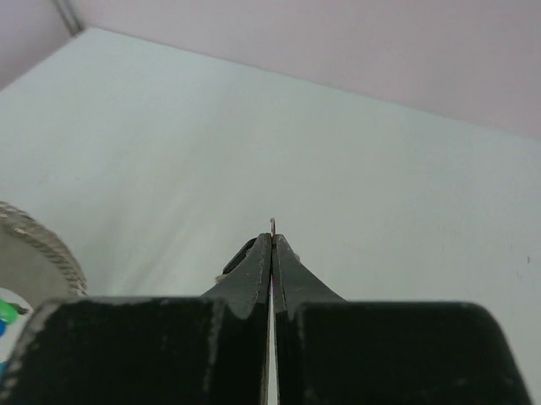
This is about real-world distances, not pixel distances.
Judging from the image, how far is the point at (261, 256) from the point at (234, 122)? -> Estimated: 48.7 centimeters.
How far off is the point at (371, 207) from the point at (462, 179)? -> My estimate is 15.4 centimeters.
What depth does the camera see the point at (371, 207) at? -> About 47.0 centimeters from the camera.
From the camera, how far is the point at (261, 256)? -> The point at (261, 256) sits about 11.4 centimeters away.
